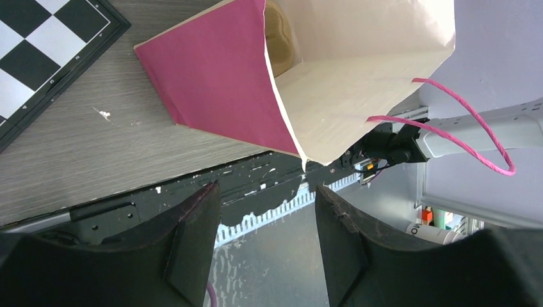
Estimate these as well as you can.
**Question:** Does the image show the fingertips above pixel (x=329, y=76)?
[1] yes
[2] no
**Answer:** 2

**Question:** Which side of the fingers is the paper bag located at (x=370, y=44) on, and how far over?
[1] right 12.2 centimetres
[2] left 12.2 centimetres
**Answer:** 1

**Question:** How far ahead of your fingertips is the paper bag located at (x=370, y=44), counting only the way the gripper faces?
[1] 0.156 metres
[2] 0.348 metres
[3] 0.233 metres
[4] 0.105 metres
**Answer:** 3

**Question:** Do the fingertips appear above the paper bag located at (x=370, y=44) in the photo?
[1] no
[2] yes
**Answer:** 1

